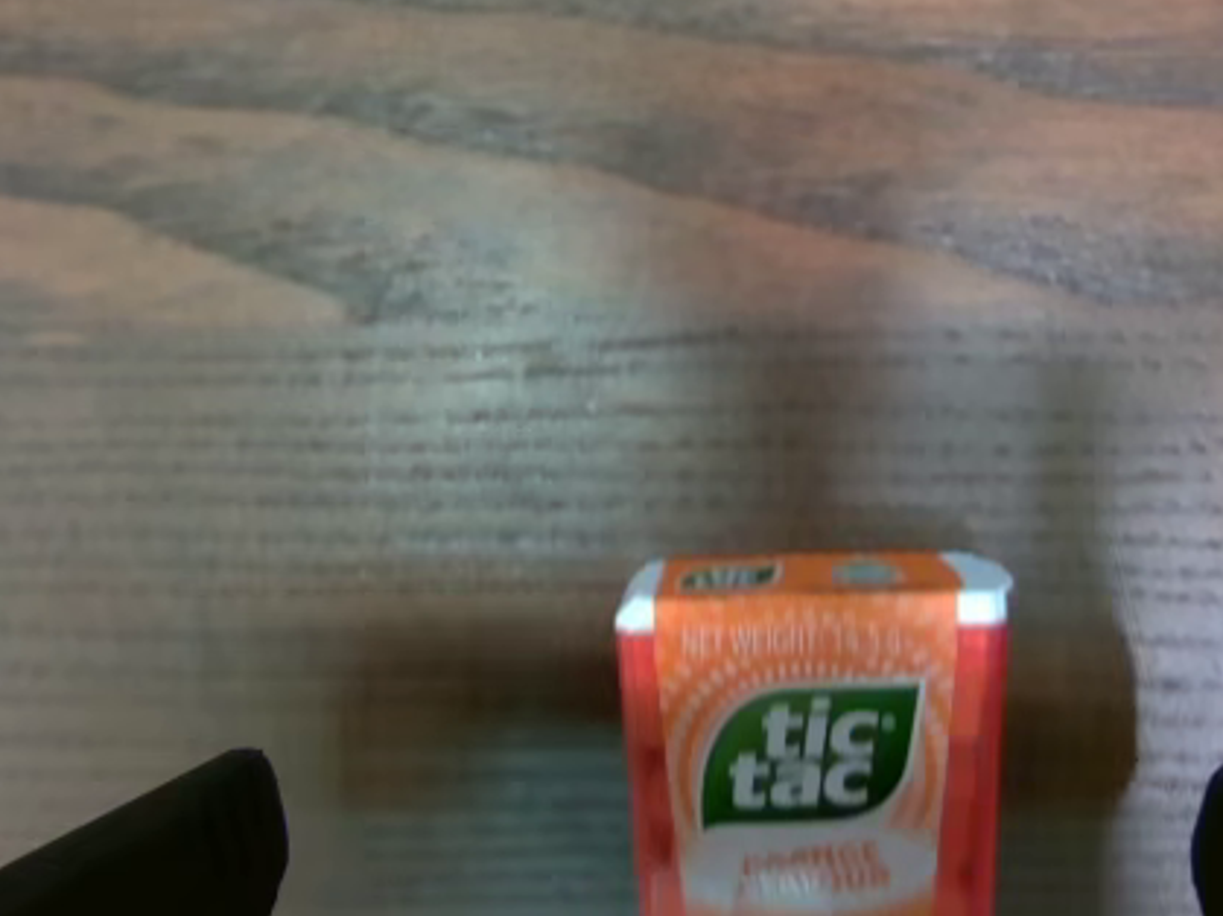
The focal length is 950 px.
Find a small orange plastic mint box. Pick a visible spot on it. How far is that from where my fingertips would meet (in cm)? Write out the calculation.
Where the fingertips would meet: at (720, 819), depth ≈ 9.6 cm
Small orange plastic mint box: at (812, 660), depth ≈ 9.1 cm
Ahead = object depth − fingertip depth = 9.1 − 9.6 = -0.5 cm
Right of the fingertips ≈ 0.9 cm
Down from the fingertips ≈ -1.7 cm
Straight-line distance = √(ahead² + right² + down²) = √((-0.5)² + 0.9² + (-1.7)²) = 2.0 cm
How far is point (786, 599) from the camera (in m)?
0.092
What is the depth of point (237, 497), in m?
0.106
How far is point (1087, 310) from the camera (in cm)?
10.0
